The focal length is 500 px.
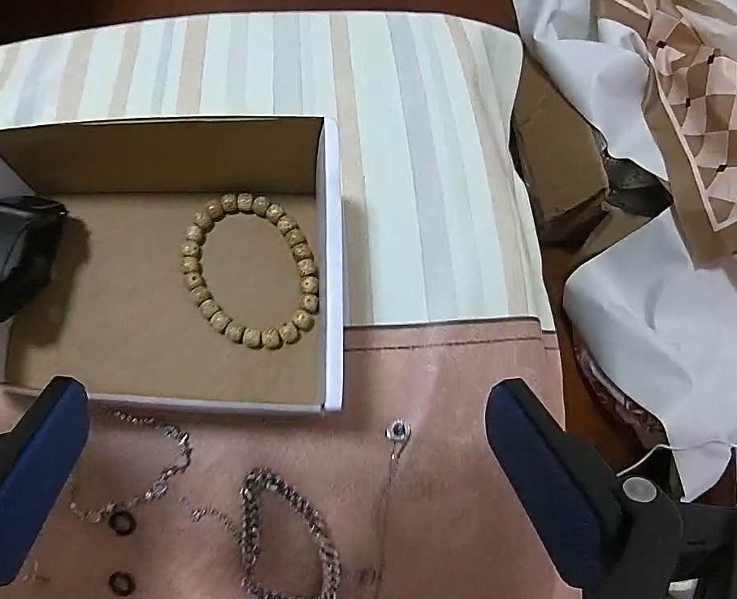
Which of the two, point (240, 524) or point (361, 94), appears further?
point (361, 94)

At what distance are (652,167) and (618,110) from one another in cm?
9.6

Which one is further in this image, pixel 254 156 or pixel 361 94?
pixel 361 94

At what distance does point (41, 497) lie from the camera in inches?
2.86

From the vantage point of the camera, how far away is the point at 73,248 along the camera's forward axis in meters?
0.24

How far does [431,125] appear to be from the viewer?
0.29m

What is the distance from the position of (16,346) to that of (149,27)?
0.753 feet

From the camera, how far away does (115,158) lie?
0.703ft

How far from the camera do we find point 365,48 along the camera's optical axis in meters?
0.30

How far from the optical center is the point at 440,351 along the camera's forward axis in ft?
0.84

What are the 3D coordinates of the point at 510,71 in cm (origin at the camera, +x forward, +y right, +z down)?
(35.3, 11.7, -17.3)

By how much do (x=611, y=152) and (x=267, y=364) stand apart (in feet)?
1.88

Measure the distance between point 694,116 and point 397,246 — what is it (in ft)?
1.89

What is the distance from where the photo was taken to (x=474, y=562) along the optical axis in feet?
0.76

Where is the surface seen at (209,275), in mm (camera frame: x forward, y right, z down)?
(247, -81, -11)

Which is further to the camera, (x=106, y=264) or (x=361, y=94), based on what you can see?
(x=361, y=94)

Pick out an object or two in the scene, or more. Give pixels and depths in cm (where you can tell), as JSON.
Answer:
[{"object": "thin pendant necklace", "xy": [399, 432]}, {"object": "bench", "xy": [453, 365], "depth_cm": 25.4}, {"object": "fine chain", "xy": [156, 490]}, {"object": "chunky chain", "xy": [287, 544]}, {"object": "bead bracelet", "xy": [250, 271]}, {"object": "black watch", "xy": [15, 259], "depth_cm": 18.9}]

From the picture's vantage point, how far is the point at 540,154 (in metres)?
0.68
